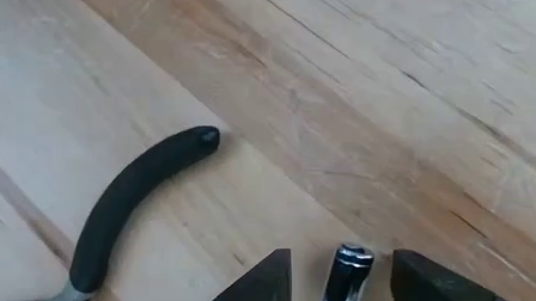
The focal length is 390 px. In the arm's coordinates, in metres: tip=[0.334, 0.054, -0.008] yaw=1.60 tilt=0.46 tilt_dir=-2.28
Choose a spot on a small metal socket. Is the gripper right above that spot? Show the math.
Small metal socket: pixel (346, 284)
Where the gripper would land: (346, 264)
Offset right in the picture ≈ 0.001 m
Offset up in the picture ≈ -0.006 m
Picture right, in the arm's axes = (cos(yaw), sin(yaw)) = (cos(1.60), sin(1.60)) = (-0.029, 1.000)
Picture up, in the arm's axes = (-sin(yaw), cos(yaw)) = (-1.000, -0.029)
Move = offset right · picture right + offset up · picture up = 0.001 · (-0.029, 1.000) + (-0.006) · (-1.000, -0.029) = (0.006, 0.001) m
Target = tip + move = (0.334, 0.054) + (0.006, 0.001) = (0.340, 0.055) m
Distance to move = √(0.006² + 0.001²) = 0.006 m
Lined up (within 0.02 m)? 0.006 < 0.02, so yes
